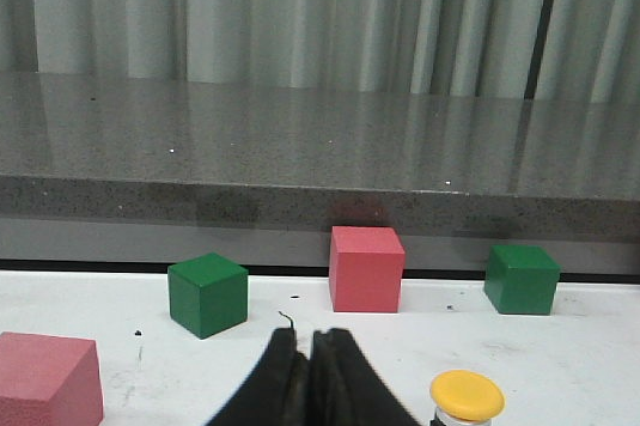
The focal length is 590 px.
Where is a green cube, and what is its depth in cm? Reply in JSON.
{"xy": [206, 285], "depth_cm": 46.3}
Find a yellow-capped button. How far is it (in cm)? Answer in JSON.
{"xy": [467, 395], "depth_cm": 30.9}
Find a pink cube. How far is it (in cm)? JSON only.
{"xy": [23, 407], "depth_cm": 31.3}
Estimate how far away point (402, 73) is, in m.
1.18
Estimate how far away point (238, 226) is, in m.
0.57
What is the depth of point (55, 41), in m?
1.08
